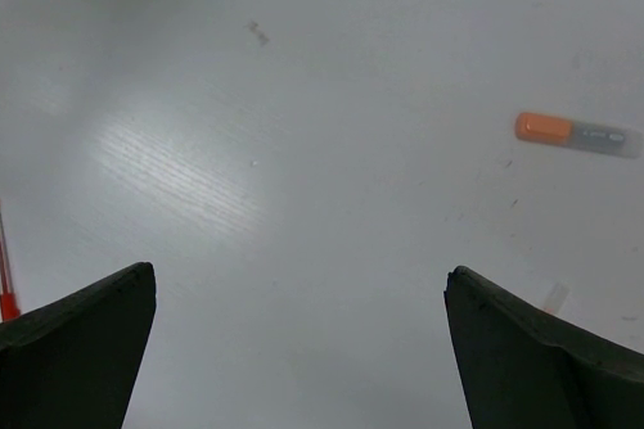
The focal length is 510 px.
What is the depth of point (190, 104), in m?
0.46
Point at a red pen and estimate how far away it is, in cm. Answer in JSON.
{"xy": [8, 306], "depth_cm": 42.8}
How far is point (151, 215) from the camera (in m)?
0.45
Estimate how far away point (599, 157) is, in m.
0.47
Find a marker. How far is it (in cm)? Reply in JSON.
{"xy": [534, 126], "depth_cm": 45.7}
